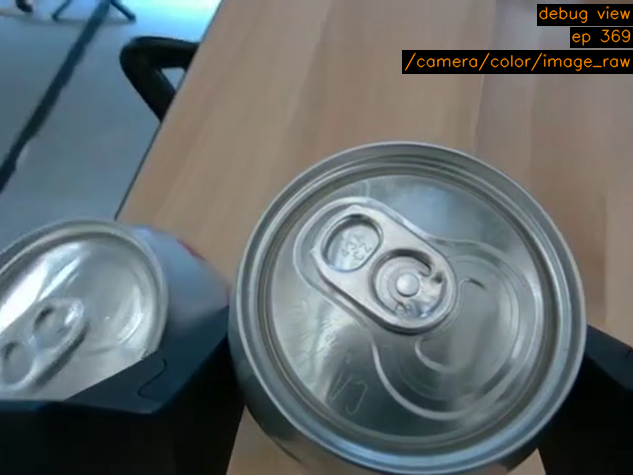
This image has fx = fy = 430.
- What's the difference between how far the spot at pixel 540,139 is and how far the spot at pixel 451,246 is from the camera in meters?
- 0.215 meters.
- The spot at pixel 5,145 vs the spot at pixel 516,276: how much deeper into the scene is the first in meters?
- 1.408 meters.
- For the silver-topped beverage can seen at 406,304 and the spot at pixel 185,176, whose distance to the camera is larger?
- The spot at pixel 185,176.
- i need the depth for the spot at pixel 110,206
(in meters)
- 1.296 meters.
